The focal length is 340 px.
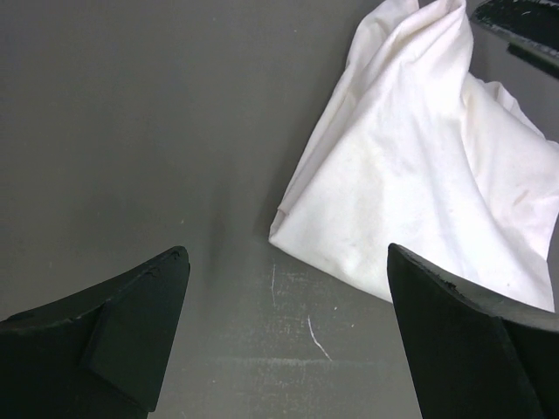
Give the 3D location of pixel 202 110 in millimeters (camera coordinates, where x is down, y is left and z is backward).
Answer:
(-71, 59, -244)

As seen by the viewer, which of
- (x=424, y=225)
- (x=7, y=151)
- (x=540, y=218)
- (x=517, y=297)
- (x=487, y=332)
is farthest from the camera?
(x=540, y=218)

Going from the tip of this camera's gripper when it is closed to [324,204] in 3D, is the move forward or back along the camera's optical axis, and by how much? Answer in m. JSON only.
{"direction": "forward", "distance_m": 0.084}

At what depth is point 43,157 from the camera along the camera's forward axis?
209 mm

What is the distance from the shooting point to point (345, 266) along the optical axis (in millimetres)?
242

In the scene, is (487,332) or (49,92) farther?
(49,92)

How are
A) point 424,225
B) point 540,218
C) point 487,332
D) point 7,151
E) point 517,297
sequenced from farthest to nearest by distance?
point 540,218
point 517,297
point 424,225
point 7,151
point 487,332

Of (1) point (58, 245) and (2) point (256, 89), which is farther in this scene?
(2) point (256, 89)

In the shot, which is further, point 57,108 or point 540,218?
point 540,218

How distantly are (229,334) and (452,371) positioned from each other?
6.95 inches

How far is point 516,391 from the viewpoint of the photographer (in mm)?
65

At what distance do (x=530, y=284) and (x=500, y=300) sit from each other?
9.44 inches

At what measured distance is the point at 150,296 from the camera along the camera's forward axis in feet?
0.357

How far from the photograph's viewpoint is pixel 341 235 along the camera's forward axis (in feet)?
0.777

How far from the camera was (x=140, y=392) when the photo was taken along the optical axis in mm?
101

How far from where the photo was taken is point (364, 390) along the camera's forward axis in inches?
10.62

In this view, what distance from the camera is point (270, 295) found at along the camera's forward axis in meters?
0.250

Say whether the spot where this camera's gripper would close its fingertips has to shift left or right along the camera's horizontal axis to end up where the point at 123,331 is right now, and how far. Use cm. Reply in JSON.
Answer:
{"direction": "left", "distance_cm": 4.4}

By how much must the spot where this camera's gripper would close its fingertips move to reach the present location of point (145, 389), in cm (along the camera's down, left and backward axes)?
(3.7, 4.4, 4.4)

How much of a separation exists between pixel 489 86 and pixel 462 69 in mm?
100

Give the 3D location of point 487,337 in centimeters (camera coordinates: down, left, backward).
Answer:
(2.7, -4.4, -7.3)

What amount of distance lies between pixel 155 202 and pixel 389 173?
16.0 cm

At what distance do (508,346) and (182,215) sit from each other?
204mm

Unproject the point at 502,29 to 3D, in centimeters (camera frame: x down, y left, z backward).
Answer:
(-12.1, -14.6, -22.5)

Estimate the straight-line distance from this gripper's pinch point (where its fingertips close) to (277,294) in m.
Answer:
0.112

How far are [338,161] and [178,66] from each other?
0.131m

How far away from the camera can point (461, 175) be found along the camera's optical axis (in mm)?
271
